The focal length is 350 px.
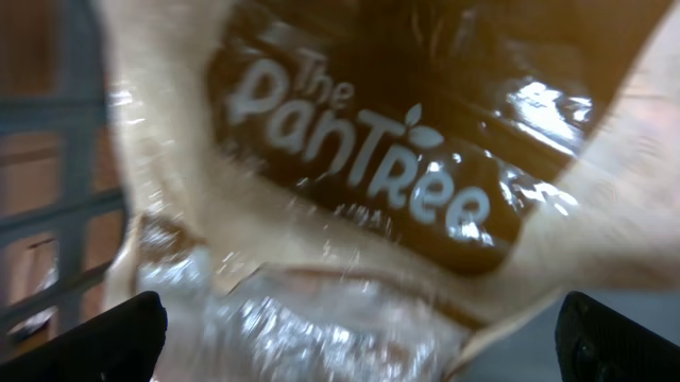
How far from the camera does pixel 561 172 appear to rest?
6.2 centimetres

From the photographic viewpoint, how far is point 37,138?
9.1 centimetres

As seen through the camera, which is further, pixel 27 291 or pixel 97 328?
pixel 27 291

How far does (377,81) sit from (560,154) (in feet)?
0.117

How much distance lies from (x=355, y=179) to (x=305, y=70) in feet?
0.077

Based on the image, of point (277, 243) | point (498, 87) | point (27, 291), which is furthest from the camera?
point (27, 291)

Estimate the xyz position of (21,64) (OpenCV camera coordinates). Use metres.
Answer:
(-0.075, -0.030, 0.080)

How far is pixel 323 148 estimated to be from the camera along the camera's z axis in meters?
0.070

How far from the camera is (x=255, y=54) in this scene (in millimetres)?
68

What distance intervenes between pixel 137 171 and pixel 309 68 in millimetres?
68

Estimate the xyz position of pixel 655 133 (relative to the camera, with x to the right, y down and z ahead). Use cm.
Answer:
(5.3, -1.0, 5.7)

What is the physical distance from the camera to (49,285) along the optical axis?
0.387 ft

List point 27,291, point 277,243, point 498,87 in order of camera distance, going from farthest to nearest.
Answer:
point 27,291 > point 277,243 > point 498,87

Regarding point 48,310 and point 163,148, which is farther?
point 48,310

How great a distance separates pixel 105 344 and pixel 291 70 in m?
0.068

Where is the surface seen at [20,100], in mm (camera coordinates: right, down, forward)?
(-78, -22, 83)

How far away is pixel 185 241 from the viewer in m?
0.108

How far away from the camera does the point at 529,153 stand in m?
0.062

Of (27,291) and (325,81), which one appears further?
(27,291)

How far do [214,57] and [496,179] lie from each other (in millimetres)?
61

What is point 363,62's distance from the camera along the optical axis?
6.5 cm

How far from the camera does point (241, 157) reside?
77 millimetres
